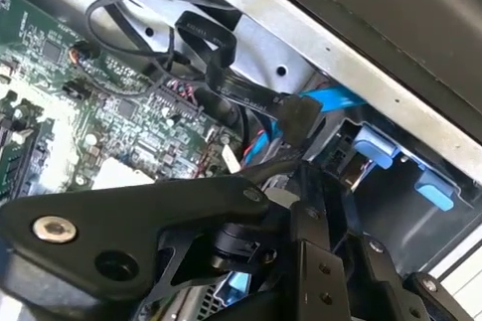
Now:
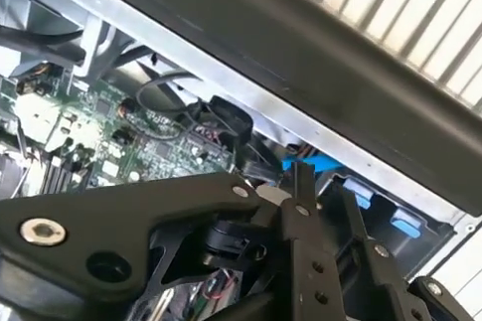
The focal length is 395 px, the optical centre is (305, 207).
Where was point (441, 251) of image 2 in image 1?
[480, 229]
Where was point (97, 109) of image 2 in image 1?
[45, 54]
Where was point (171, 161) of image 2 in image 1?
[136, 124]
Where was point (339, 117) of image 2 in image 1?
[360, 25]
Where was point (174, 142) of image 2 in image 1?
[140, 99]
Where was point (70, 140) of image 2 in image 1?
[12, 94]
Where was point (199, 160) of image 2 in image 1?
[170, 123]
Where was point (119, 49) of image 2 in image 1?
out of view
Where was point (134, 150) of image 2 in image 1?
[91, 108]
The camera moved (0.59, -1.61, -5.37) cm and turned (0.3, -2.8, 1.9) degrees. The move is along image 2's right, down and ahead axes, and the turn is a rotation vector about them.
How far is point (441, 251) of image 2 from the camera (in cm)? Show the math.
Same point in image 1: (480, 229)
Lens distortion: small
With the camera's turn undone = (480, 229) rotated by (-0.3, 2.8, -1.9) degrees = (504, 225)
Shift in x = 504 - 441 = 63 px
Pixels from centre = 504 - 305 = 199 px
Depth = (focal length * move right - pixels from centre * move ahead) / shift = (395 * 0.59 - 199 * (-5.37)) / 63 = (233.05 - (-1068.63)) / 63 = 1301.68 / 63 = 20.7 cm
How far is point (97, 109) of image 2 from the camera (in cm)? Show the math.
Same point in image 1: (45, 54)
Lens distortion: small
With the camera's turn undone = (45, 54) rotated by (-0.3, 2.8, -1.9) degrees = (68, 69)
Shift in y = 69 - 109 = -40 px
Pixels from centre = 69 - 207 = -138 px
Depth = (focal length * move down - pixels from centre * move ahead) / shift = (395 * (-1.61) - (-138) * (-5.37)) / (-40) = (-635.95 - 741.06) / (-40) = -1377.01 / (-40) = 34.4 cm
